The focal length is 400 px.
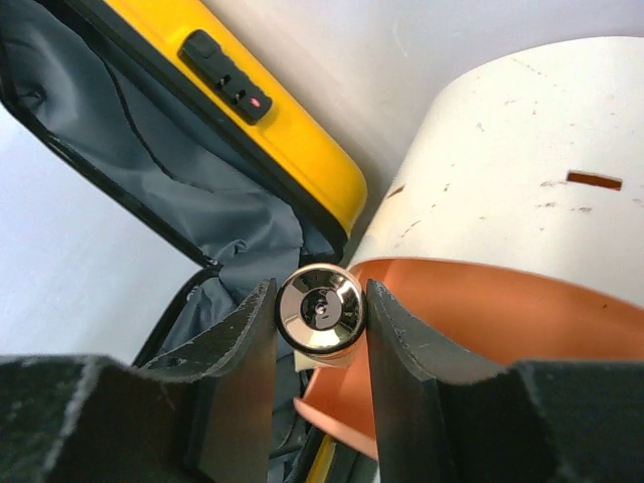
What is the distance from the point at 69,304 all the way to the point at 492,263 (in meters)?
0.847

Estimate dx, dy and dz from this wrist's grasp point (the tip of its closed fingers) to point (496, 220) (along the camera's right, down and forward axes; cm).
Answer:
(8.2, -2.5, 3.2)

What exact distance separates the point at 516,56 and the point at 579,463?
0.279 meters

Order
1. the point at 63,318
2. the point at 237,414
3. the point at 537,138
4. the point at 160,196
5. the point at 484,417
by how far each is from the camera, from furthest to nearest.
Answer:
the point at 63,318 → the point at 160,196 → the point at 537,138 → the point at 237,414 → the point at 484,417

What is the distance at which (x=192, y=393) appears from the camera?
50 mm

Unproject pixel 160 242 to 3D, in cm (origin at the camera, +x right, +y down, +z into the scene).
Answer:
(-37.3, 0.7, 89.2)

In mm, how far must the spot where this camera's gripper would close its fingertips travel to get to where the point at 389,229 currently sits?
95

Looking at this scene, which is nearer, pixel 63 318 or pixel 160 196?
pixel 160 196

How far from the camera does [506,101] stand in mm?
227

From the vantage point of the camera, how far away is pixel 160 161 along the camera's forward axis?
49.0 cm

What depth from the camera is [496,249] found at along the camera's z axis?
0.173 meters

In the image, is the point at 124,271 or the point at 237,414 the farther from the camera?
the point at 124,271

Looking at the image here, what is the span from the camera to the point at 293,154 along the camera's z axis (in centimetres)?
35.2

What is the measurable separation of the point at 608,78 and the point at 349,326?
20.0cm

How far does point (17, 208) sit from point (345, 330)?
81.9 centimetres

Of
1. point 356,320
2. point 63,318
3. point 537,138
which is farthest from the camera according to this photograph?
point 63,318

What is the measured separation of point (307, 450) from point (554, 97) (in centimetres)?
31.8

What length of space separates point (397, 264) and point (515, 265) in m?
0.131

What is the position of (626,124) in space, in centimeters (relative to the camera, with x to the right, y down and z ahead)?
(14.9, -5.6, 18.9)

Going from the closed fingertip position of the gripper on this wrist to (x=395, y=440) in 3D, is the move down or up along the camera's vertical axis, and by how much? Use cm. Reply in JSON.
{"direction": "down", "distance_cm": 2.7}

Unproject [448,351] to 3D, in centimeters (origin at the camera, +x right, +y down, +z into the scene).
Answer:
(2.6, 2.3, 7.9)

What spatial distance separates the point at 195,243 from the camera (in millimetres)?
691

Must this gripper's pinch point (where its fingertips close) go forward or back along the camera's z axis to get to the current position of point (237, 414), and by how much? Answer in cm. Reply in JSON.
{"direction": "back", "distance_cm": 7.6}

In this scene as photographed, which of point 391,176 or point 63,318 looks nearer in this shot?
point 391,176

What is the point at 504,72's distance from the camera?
0.246 meters

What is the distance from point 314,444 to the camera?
0.334m

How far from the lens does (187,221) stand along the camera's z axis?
2.141 ft
